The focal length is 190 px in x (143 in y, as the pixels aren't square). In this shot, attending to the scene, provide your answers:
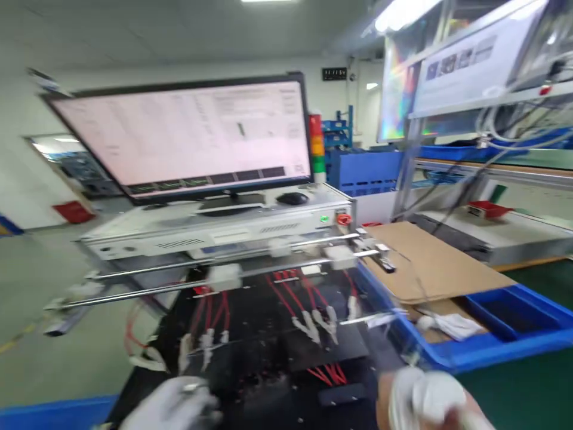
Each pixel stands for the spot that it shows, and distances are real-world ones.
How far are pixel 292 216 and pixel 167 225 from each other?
1.052 feet

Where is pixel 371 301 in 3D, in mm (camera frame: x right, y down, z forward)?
(280, 380, 597)

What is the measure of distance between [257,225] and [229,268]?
14.7cm

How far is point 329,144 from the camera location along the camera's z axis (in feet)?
13.11

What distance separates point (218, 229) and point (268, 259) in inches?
12.59

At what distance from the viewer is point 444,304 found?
53.0 centimetres

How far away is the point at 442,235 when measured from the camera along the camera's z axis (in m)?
0.85

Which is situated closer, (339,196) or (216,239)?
(216,239)

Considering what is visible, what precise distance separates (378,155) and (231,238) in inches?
32.43

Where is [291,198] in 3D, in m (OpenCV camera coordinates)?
(0.014, -0.061, 0.532)

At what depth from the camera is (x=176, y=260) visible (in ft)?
2.56

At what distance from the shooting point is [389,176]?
0.97 meters

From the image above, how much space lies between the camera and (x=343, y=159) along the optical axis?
84.7 cm

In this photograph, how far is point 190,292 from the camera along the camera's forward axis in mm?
677

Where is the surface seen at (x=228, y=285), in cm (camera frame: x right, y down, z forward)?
(-11.6, 18.7, 37.4)

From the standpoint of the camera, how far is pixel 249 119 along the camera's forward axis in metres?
0.44

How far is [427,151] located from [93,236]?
1179 millimetres

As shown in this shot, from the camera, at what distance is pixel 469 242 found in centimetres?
74.9

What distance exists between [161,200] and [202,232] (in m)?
0.21
